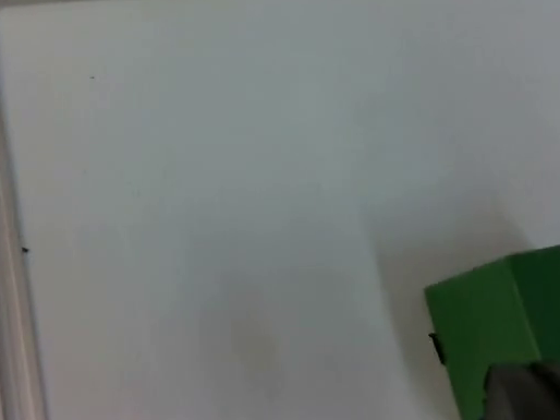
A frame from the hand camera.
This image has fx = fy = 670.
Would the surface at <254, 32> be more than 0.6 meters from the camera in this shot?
no
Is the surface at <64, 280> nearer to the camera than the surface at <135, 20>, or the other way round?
the surface at <64, 280>
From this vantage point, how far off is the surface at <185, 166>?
0.220 meters
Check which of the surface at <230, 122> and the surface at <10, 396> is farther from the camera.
the surface at <230, 122>
